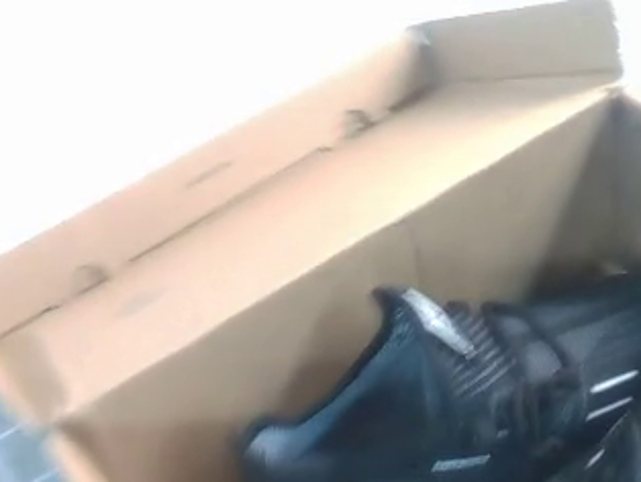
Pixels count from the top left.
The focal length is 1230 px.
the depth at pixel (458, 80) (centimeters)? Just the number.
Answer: 73
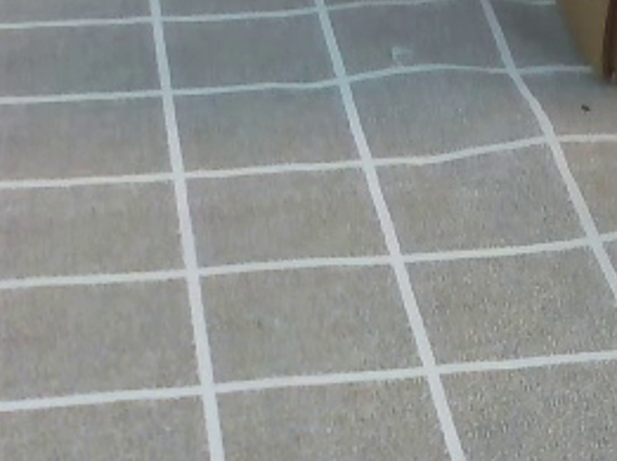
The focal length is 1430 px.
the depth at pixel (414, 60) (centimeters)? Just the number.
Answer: 41
